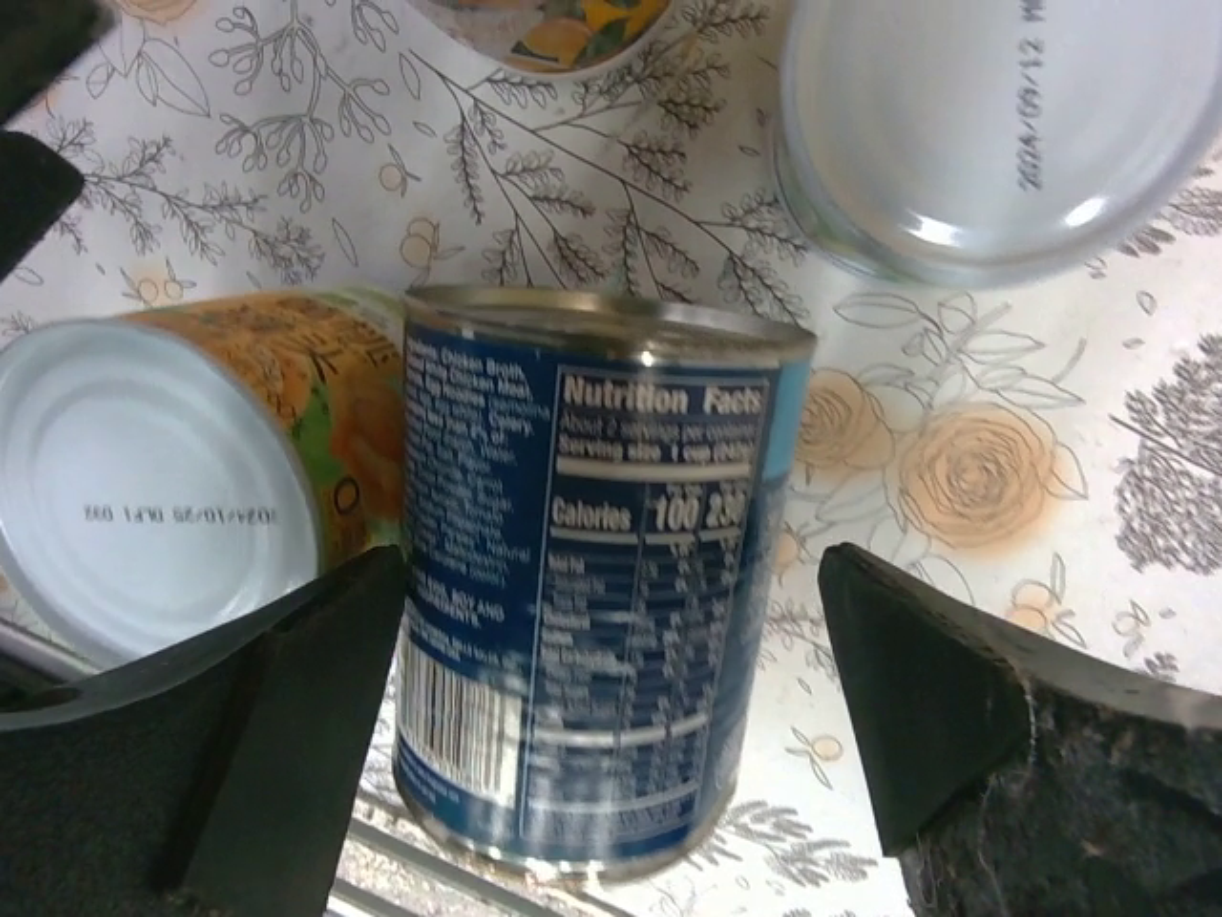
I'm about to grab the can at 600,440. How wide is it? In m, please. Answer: Looks like 0.072 m.
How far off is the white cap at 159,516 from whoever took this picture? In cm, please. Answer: The white cap at 159,516 sits about 13.9 cm away.
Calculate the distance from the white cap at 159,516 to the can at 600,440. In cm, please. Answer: Estimated: 8.6 cm.
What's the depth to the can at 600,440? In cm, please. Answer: Looks like 12.2 cm.
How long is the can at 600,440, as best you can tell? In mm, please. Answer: It comes to about 137 mm.
